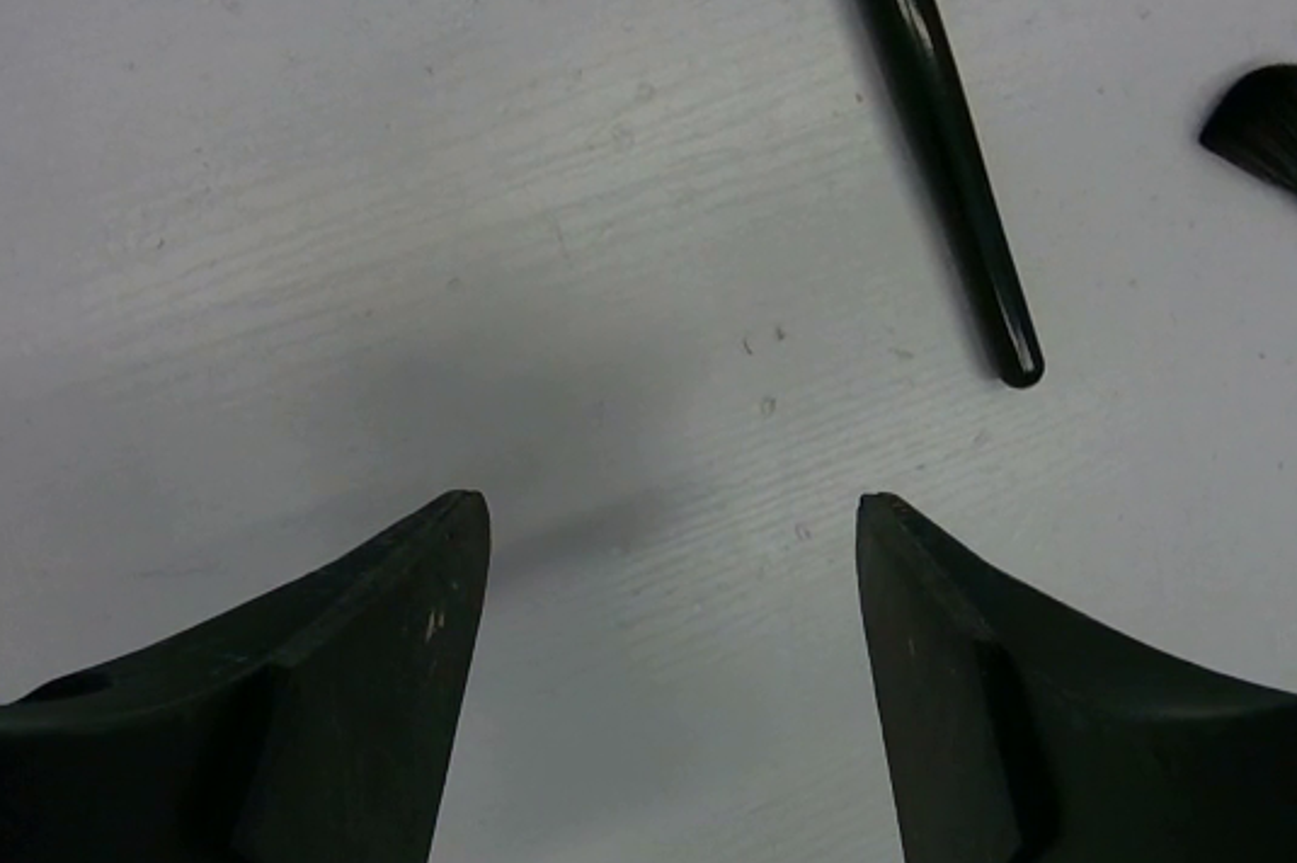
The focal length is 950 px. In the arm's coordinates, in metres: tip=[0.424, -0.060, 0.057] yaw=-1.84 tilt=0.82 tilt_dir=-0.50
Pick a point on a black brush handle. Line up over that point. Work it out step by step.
Black brush handle: at (929, 81)
Where the gripper would land: (615, 463)
Offset right in the picture ≈ 0.067 m
Offset up in the picture ≈ 0.081 m
Picture right, in the arm's axes = (cos(yaw), sin(yaw)) = (cos(-1.84), sin(-1.84)) = (-0.266, -0.964)
Picture up, in the arm's axes = (-sin(yaw), cos(yaw)) = (0.964, -0.266)
Move = offset right × picture right + offset up × picture up = 0.067 × (-0.266, -0.964) + 0.081 × (0.964, -0.266) = (0.060, -0.086) m
New position = tip + move = (0.424, -0.060) + (0.060, -0.086) = (0.484, -0.146) m
Length of the move = √(0.060² + (-0.086)²) = 0.105 m
Lined up to begin with (within 0.02 m)? 0.105 ≥ 0.02, so no
